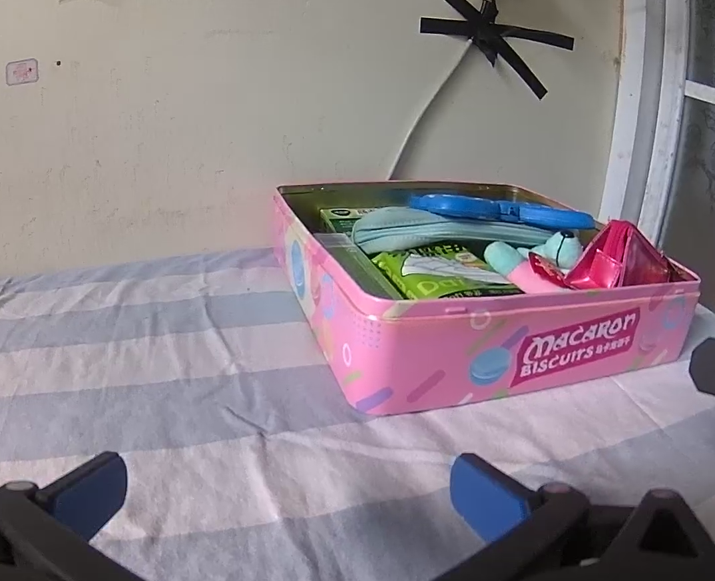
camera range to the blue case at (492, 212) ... 16in
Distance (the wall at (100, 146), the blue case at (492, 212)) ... 14in
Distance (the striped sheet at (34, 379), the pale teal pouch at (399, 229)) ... 11in
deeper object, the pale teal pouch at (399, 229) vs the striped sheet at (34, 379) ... the pale teal pouch
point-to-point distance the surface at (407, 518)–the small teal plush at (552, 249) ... 10in
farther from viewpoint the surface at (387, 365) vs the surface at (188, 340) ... the surface at (188, 340)
